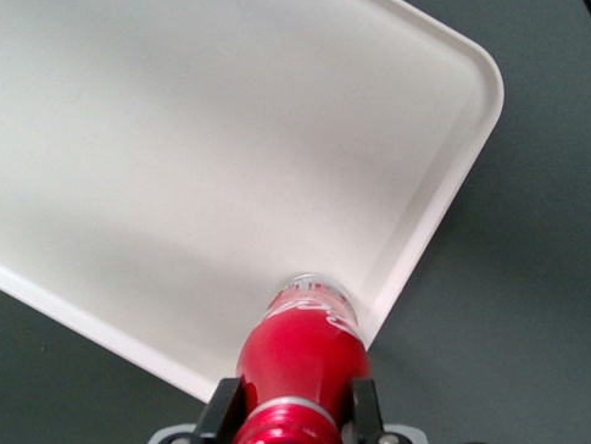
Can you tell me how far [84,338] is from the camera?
295 millimetres

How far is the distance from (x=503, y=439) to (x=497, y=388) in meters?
0.03

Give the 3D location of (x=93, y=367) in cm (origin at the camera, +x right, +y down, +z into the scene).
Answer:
(-12.6, 9.1, 29.5)

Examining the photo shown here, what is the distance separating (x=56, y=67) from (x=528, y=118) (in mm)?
292

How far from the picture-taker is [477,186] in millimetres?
288

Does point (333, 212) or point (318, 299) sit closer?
point (318, 299)

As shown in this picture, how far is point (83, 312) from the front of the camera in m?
0.29

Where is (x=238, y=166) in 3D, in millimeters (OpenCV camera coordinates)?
(-35, -34, 292)

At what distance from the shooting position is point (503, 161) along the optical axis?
288 mm

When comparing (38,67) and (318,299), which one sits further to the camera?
(38,67)

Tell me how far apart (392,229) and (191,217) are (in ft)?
0.41

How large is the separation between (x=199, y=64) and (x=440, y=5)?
153mm

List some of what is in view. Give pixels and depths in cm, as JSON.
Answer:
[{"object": "beige tray", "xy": [168, 133], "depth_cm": 29.4}, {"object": "bottle", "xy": [300, 356], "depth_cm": 15.4}]

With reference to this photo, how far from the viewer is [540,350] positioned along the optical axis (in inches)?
11.29

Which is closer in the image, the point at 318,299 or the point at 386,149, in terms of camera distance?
the point at 318,299

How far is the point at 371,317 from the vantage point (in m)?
0.29

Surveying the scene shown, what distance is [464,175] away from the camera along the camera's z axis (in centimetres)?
28.8

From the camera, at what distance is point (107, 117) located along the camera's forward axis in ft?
0.97
